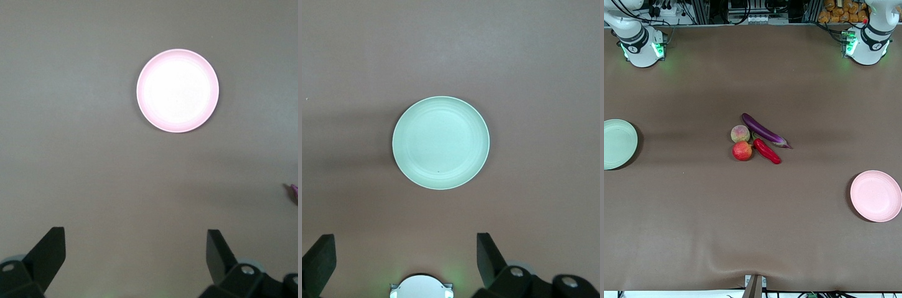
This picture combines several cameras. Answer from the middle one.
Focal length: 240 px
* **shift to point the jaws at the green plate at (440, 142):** right by 2 inches, up by 1 inch
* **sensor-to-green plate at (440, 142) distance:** 23 inches
